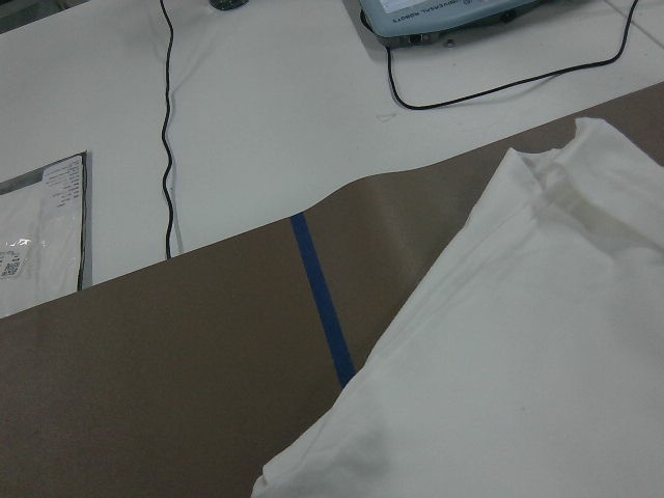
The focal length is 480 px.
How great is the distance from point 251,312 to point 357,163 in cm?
24.4

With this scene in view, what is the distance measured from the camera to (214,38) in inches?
26.55

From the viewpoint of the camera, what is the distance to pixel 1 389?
30.7cm

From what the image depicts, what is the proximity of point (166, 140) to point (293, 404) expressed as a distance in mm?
417

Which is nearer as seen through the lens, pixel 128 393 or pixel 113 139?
pixel 128 393

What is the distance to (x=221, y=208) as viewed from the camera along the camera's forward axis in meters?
0.499

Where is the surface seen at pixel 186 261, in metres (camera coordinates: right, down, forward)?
(-0.101, 0.007, 0.333)

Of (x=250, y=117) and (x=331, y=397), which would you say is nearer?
(x=331, y=397)

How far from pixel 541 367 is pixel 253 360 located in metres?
0.158

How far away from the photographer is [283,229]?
0.331 m

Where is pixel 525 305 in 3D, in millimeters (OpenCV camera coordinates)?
(107, 30, 269)

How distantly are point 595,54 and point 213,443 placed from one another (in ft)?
1.735

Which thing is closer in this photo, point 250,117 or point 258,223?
point 258,223

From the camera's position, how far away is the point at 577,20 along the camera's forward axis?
21.44 inches

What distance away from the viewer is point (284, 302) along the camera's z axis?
0.988 feet

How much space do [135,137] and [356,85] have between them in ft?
0.905

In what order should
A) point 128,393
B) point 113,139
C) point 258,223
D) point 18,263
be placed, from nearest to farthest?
1. point 128,393
2. point 258,223
3. point 18,263
4. point 113,139

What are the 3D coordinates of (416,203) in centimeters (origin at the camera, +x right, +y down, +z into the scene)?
(5.6, -3.2, 32.0)

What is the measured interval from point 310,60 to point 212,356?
1.430ft

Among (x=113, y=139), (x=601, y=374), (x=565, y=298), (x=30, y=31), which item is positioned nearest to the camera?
(x=601, y=374)

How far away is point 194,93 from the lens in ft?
2.014

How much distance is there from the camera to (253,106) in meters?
0.578

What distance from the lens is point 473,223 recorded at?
297mm
